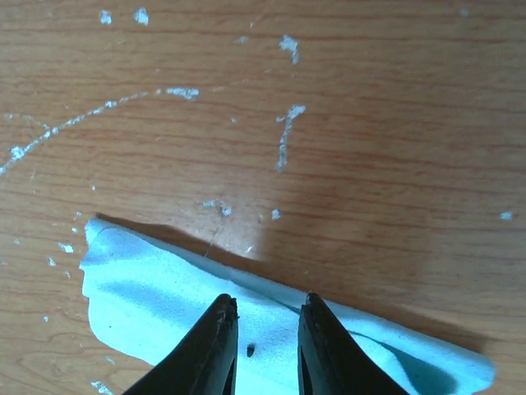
| the cloth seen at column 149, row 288 left/right of gripper | left |
| estimated depth of the cloth | 11.5 centimetres |
